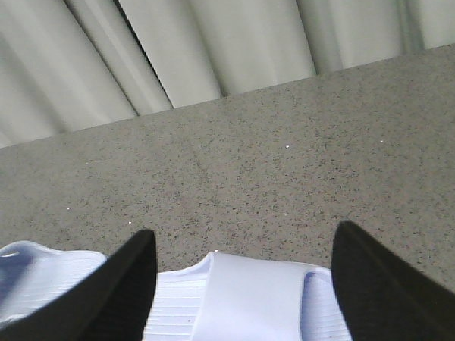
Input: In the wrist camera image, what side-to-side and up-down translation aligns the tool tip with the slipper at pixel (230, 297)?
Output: To face the slipper at pixel (230, 297) head-on, the hand should translate 10 mm left and 132 mm down.
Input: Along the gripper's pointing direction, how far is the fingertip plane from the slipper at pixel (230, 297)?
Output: Projected onto the approach axis, the distance from the fingertips to the slipper at pixel (230, 297) comes to 127 mm.
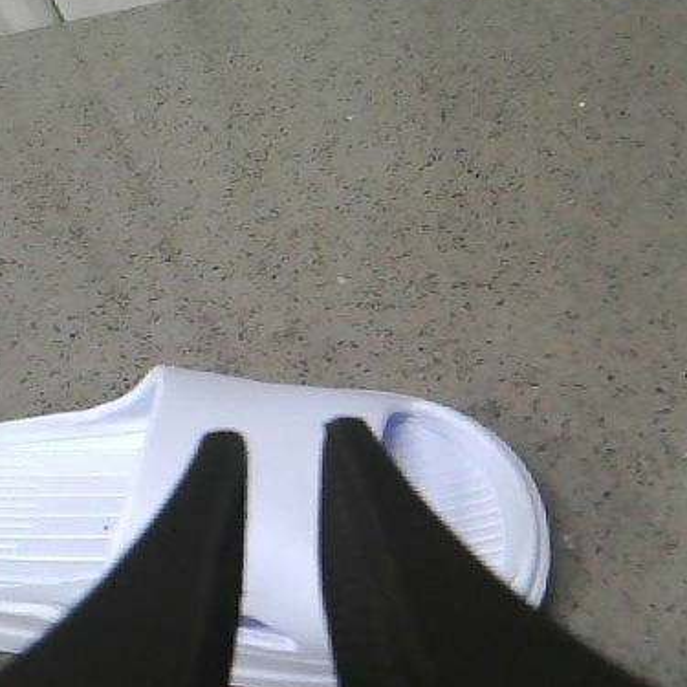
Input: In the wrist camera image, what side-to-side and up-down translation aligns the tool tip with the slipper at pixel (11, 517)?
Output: To face the slipper at pixel (11, 517) head-on, the hand should translate 97 mm left and 136 mm down.
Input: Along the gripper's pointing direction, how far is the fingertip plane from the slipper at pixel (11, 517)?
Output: Projected onto the approach axis, the distance from the fingertips to the slipper at pixel (11, 517) comes to 174 mm.
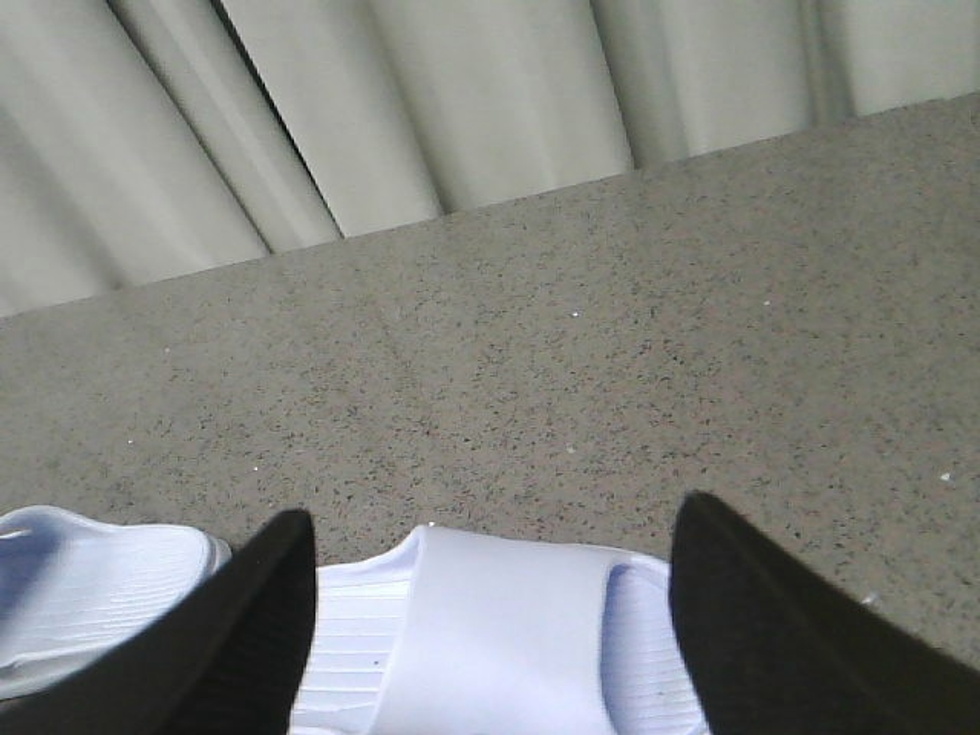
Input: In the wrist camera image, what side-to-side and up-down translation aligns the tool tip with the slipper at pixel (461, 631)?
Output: To face the slipper at pixel (461, 631) head-on, the hand should translate 11 mm left and 123 mm down.
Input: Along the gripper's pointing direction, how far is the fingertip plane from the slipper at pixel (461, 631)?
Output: Projected onto the approach axis, the distance from the fingertips to the slipper at pixel (461, 631) comes to 125 mm.
